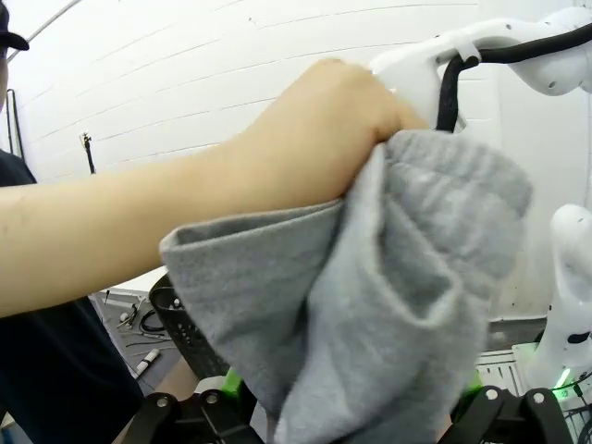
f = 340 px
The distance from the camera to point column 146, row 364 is 6.3 feet.
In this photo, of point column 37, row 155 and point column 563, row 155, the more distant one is point column 37, row 155.
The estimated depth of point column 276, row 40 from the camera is 4.9 feet.
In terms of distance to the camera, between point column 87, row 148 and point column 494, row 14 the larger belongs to point column 87, row 148.
